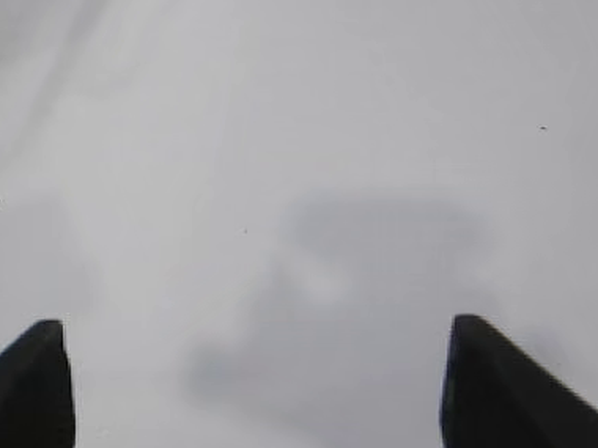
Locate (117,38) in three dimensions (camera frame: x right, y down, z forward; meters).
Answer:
(-0.113, -0.116, 0.475)

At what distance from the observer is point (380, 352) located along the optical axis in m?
0.378

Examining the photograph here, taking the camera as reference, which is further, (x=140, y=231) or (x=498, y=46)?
(x=498, y=46)

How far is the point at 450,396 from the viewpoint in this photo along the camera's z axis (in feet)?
0.379

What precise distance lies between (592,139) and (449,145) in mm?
90

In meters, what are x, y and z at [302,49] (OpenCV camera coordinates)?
(0.002, -0.111, 0.490)

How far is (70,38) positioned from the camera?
0.470 meters

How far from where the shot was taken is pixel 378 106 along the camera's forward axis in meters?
0.470

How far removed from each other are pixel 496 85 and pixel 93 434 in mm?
320

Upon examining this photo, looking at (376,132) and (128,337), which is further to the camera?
(376,132)

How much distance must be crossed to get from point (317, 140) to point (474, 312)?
0.132 metres

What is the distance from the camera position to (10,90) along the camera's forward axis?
440 mm

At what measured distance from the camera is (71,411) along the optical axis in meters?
0.116

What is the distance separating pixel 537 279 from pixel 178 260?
188 millimetres

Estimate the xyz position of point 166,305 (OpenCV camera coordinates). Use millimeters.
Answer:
(-65, 40, 376)

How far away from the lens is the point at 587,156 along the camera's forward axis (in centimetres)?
46.9

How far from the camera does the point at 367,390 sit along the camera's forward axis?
1.202 feet

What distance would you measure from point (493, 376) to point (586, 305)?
1.097 feet

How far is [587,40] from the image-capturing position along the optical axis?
0.528 m

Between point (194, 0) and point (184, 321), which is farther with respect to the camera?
point (194, 0)

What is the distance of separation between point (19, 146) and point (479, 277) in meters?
0.258
